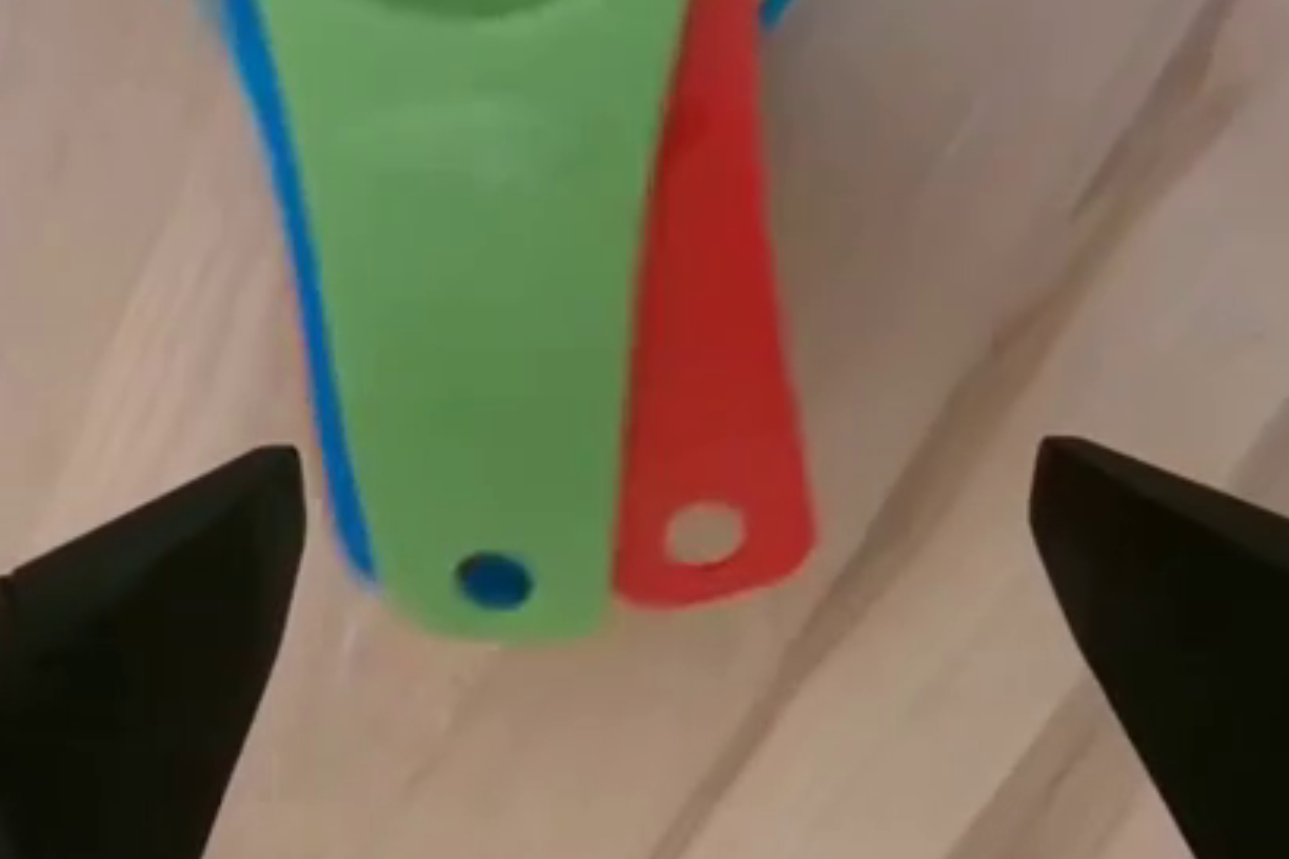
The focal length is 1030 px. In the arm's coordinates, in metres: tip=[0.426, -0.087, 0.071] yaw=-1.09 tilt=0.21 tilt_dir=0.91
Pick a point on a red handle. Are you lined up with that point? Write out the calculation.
Red handle: pixel (709, 377)
Going straight down, the gripper lands at: (677, 461)
Error right in the picture ≈ 0.004 m
Error up in the picture ≈ 0.010 m
Picture right, in the arm's axes = (cos(yaw), sin(yaw)) = (cos(-1.09), sin(-1.09)) = (0.462, -0.887)
Picture up, in the arm's axes = (-sin(yaw), cos(yaw)) = (0.887, 0.462)
Move = error right * picture right + error up * picture up = 0.004 * (0.462, -0.887) + 0.010 * (0.887, 0.462) = (0.011, 0.001) m
Goal = tip + move = (0.426, -0.087) + (0.011, 0.001) = (0.437, -0.086) m
Distance to move = sqrt(0.011^2 + 0.001^2) = 0.011 m
Lined up (within 0.02 m)? 0.011 < 0.02, so yes
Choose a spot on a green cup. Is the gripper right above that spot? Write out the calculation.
Green cup: pixel (484, 121)
Going straight down, the gripper lands at: (677, 461)
Error right in the picture ≈ -0.020 m
Error up in the picture ≈ 0.040 m
Picture right, in the arm's axes = (cos(yaw), sin(yaw)) = (cos(-1.09), sin(-1.09)) = (0.462, -0.887)
Picture up, in the arm's axes = (-sin(yaw), cos(yaw)) = (0.887, 0.462)
Move = error right * picture right + error up * picture up = -0.020 * (0.462, -0.887) + 0.040 * (0.887, 0.462) = (0.026, 0.036) m
Goal = tip + move = (0.426, -0.087) + (0.026, 0.036) = (0.452, -0.051) m
Distance to move = sqrt(0.026^2 + 0.036^2) = 0.044 m
Lined up (within 0.02 m)? 0.044 >= 0.02, so no
